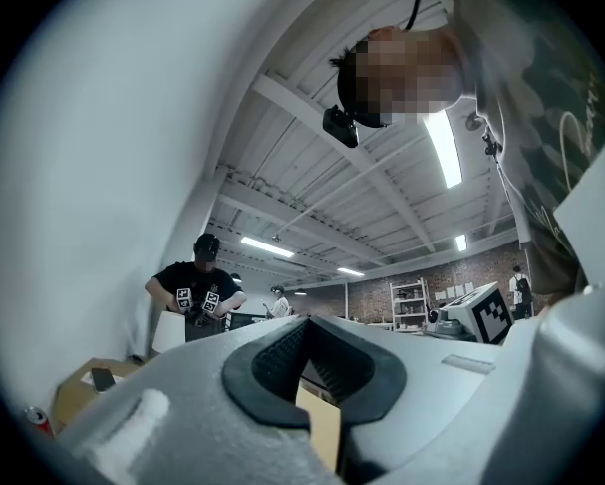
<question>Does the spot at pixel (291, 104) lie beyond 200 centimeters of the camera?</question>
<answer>Nope</answer>
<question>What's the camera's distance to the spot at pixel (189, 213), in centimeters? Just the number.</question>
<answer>141.9</answer>
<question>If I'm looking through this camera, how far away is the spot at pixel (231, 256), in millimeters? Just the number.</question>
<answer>4983</answer>
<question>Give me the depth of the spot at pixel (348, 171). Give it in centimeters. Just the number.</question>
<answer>191.6</answer>
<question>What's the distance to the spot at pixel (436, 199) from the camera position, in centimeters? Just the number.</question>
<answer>204.4</answer>
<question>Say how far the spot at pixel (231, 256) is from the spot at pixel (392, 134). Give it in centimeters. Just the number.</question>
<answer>533.3</answer>
